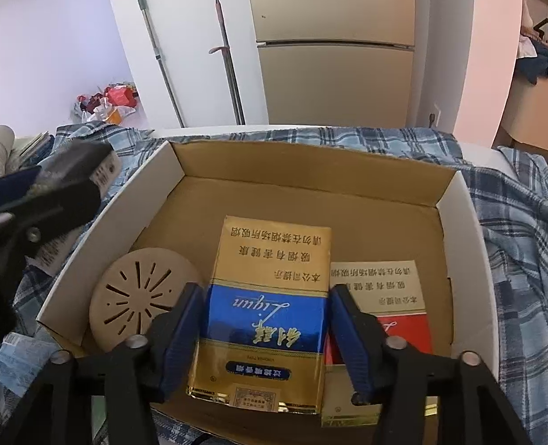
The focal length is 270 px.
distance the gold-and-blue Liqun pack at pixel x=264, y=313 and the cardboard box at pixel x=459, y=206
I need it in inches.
5.7 in
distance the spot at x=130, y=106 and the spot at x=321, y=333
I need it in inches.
117.2 in
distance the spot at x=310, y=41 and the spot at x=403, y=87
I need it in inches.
13.6 in
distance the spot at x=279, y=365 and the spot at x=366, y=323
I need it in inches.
1.6 in
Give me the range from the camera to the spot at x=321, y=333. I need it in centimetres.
10.7 cm
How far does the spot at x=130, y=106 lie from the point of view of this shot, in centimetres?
235.6 cm
